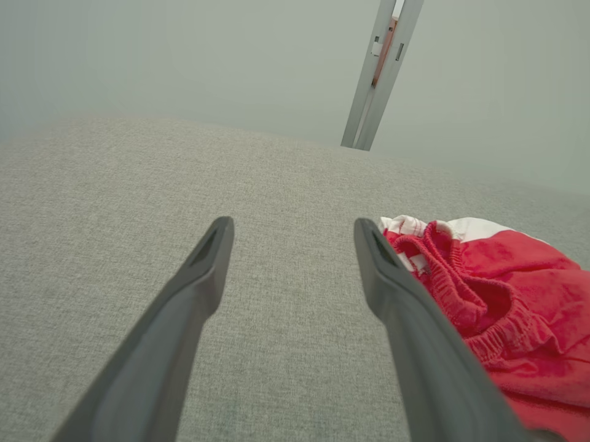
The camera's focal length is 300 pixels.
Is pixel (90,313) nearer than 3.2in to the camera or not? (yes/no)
no
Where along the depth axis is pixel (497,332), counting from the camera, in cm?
17.2cm
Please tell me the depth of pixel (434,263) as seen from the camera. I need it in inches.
8.4in
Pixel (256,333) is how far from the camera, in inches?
7.6in
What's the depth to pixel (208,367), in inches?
6.8in
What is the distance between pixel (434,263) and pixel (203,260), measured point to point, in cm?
18.1cm
